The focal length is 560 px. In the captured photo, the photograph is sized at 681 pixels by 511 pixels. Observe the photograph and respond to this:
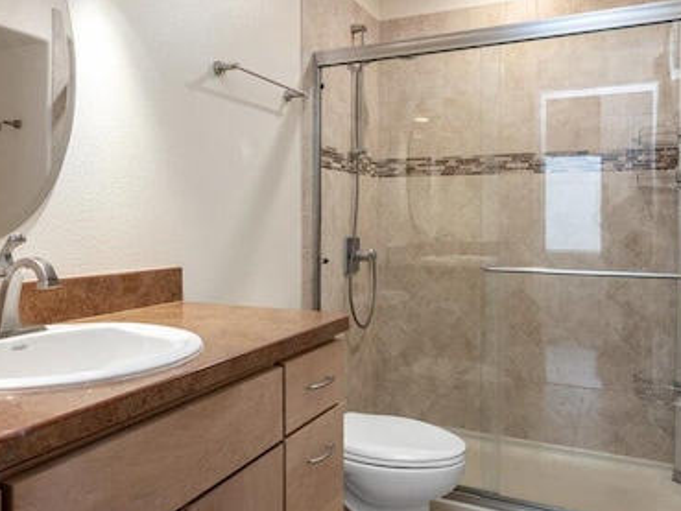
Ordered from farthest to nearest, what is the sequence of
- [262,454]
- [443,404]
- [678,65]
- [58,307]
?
1. [443,404]
2. [678,65]
3. [58,307]
4. [262,454]

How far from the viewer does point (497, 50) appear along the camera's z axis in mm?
2369

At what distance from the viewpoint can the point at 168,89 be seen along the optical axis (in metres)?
1.67

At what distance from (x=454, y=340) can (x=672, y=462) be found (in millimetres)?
997

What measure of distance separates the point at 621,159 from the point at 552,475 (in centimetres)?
136

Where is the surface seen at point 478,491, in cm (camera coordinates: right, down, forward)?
(55, 95, 230)

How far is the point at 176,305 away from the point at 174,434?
0.80 meters

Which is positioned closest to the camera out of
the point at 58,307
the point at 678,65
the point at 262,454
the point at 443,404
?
the point at 262,454

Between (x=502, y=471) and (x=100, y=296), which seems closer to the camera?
(x=100, y=296)

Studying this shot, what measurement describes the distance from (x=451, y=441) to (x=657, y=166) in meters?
1.39

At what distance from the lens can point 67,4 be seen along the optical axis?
4.43 ft

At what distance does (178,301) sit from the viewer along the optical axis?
5.49 ft

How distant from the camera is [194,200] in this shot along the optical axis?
1.78 m

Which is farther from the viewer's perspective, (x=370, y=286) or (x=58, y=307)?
(x=370, y=286)

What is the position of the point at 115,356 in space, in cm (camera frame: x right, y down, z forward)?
(-48, 22, 120)

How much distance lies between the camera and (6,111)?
1240 millimetres

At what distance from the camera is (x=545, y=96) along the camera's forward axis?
94.6 inches

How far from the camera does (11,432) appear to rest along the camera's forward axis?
625 mm

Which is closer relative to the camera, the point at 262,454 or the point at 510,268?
the point at 262,454

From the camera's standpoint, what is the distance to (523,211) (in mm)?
2470

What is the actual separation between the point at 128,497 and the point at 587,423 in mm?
2251

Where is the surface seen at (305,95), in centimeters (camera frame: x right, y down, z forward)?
(-15, -68, 236)

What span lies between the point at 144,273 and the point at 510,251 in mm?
1599
